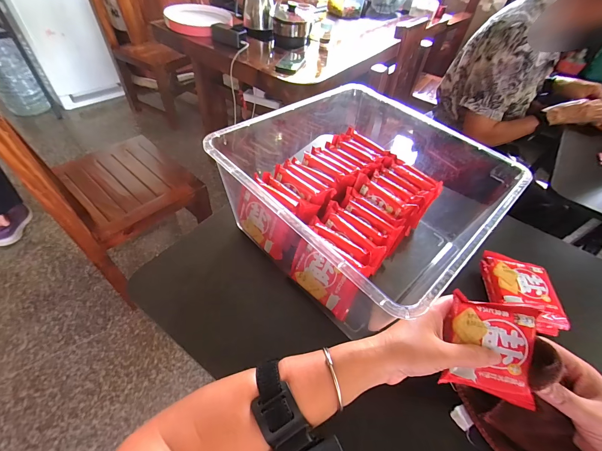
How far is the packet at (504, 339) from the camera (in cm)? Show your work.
Edge pixels: (455, 289), (535, 409)
Actual span ~ 13.6 cm
Span in the image = sqrt((535 - 455)**2 + (409 - 289)**2) = 144 px
Focal length ~ 280 px
Distance from the camera = focal length * actual span / span in the image = 280 * 13.6 / 144 = 26.4 cm
